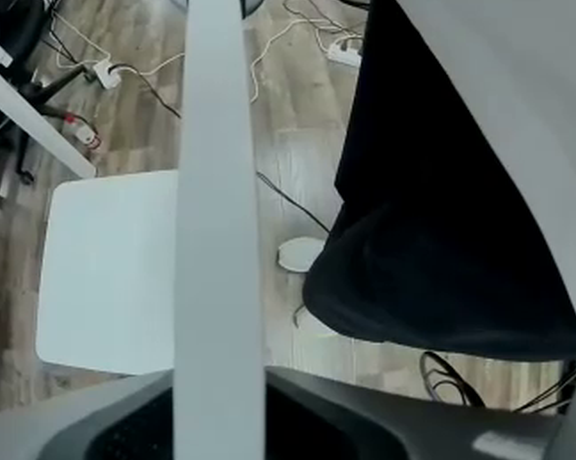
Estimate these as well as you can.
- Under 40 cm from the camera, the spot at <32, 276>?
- No.
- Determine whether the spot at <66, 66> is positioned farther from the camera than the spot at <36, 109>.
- Yes.
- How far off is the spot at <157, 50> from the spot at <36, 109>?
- Estimated: 67.5 cm.
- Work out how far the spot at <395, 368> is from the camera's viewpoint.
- 85.9 cm, roughly.
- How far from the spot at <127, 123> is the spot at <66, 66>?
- About 71.9 cm.
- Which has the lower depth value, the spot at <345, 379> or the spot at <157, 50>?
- The spot at <345, 379> is nearer.
